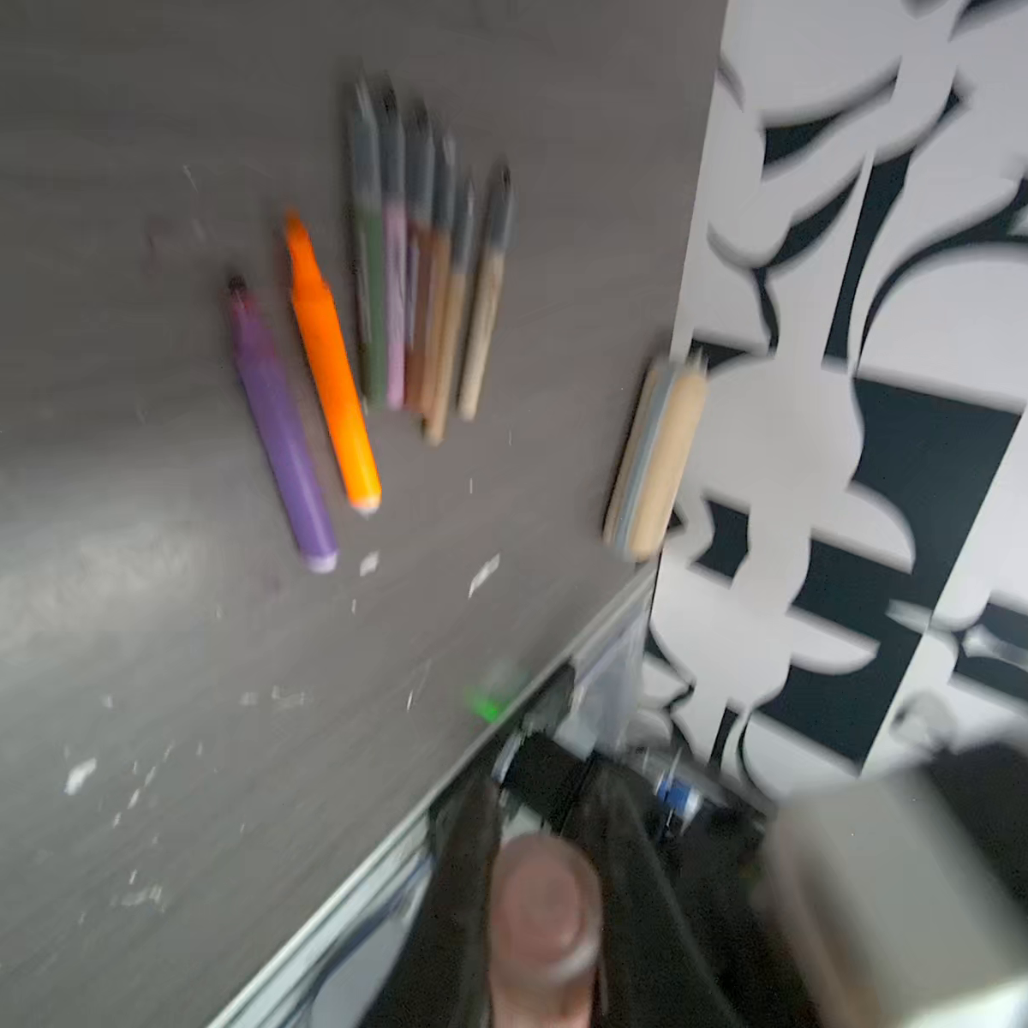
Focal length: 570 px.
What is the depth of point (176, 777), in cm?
24.8
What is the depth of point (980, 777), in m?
0.09
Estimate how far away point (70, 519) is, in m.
0.19
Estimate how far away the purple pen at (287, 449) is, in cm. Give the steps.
Real span ≈ 12.0 cm
Edges: (229, 280), (329, 571)
Span in the image = √((329 - 229)² + (571 - 280)²) = 308 px
Depth = focal length × real span / span in the image = 570 × 12.0 / 308 = 22.2 cm
